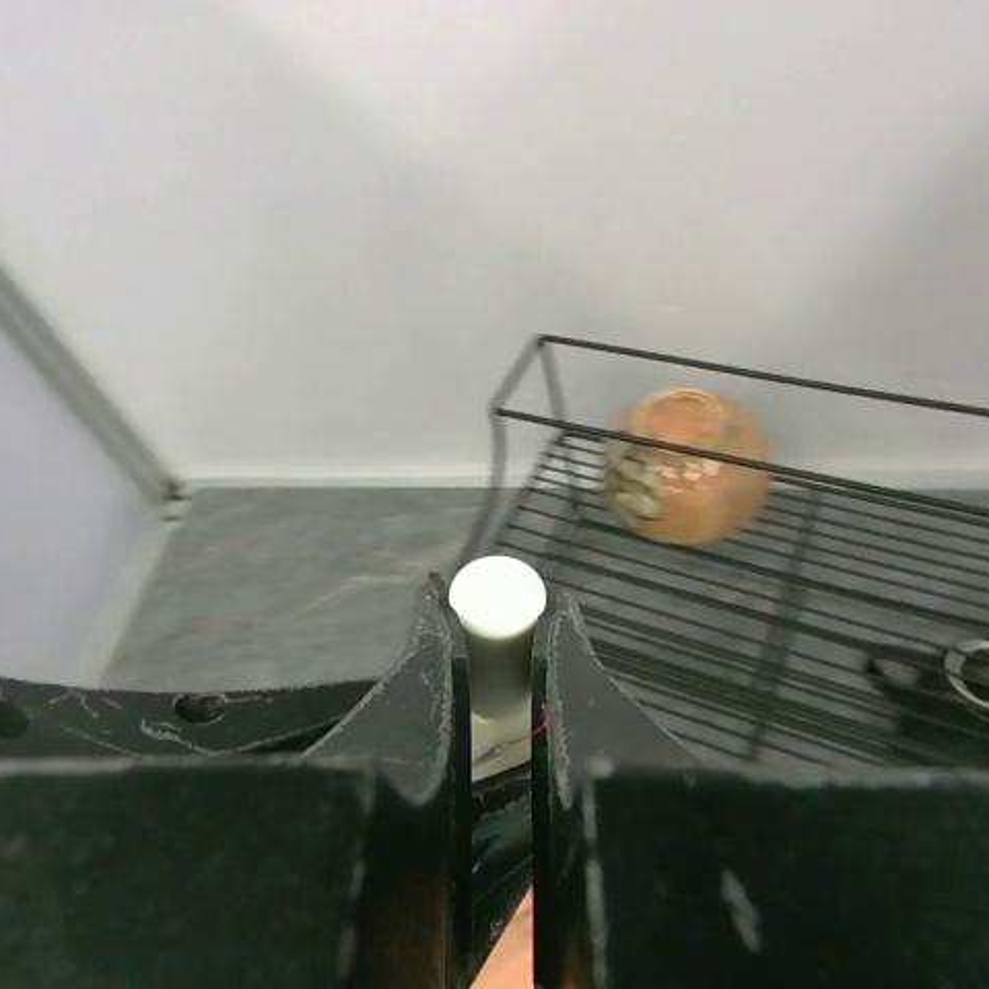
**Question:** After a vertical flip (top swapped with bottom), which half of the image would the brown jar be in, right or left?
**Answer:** right

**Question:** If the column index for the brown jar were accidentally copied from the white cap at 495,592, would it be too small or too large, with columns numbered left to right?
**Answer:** too small

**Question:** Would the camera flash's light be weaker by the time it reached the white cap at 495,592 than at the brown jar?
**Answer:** no

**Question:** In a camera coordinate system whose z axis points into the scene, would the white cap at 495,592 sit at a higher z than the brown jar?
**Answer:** no

